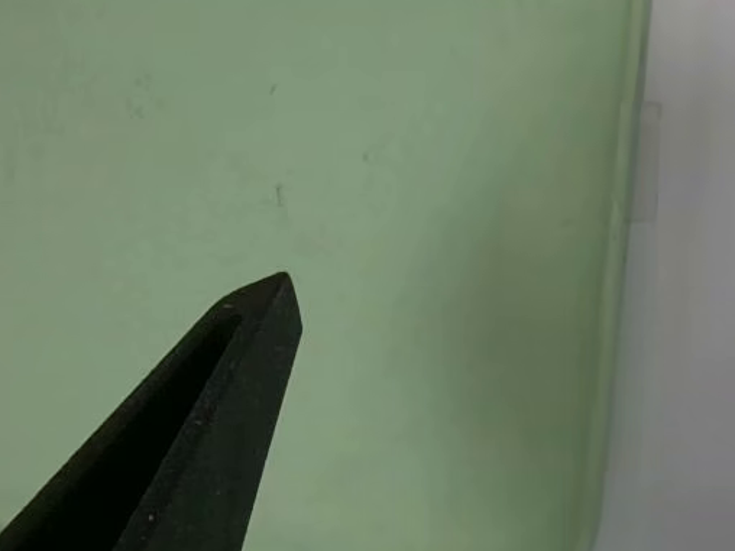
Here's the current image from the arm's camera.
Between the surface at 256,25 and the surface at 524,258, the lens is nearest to the surface at 524,258.
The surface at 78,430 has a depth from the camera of 31.0 centimetres.
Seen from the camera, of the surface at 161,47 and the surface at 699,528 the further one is the surface at 161,47.
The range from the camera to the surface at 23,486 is 31.8 centimetres.
